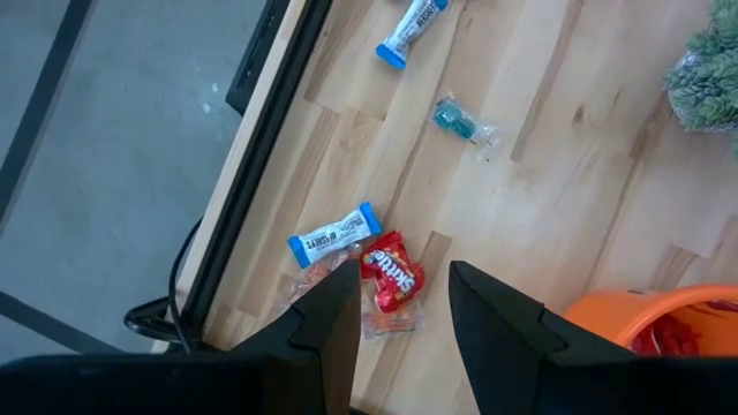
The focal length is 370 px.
Tell me which of the point at x=251, y=329 and the point at x=98, y=195 is more distant from the lens.
Options: the point at x=251, y=329 | the point at x=98, y=195
Answer:
the point at x=98, y=195
Depth of the point at x=698, y=40 minus depth of the point at x=532, y=392?
Options: 23.2 cm | 93.3 cm | 46.6 cm | 187.0 cm
Answer:
23.2 cm
Does the point at x=6, y=212 sit beyond the 90 cm mark from the camera?
Options: No | Yes
Answer:
Yes
Which one is more in the foreground, the point at x=527, y=151 or the point at x=32, y=118?
Options: the point at x=32, y=118 | the point at x=527, y=151
Answer:
the point at x=527, y=151
Straight-line distance, the point at x=32, y=118 to the point at x=532, y=392?
Options: 623.1 cm | 409.6 cm | 177.0 cm | 269.3 cm
Answer:
177.0 cm
